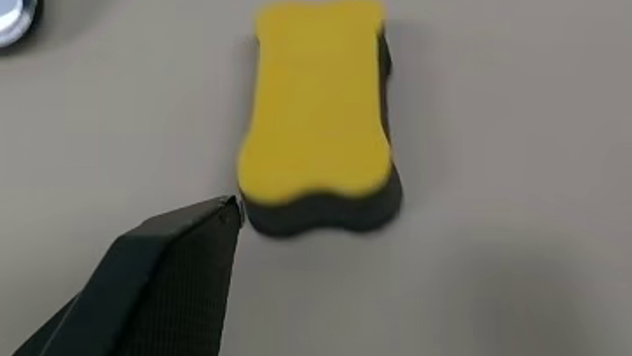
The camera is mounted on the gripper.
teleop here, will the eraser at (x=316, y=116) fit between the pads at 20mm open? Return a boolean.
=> False
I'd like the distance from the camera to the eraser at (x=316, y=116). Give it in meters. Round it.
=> 0.17
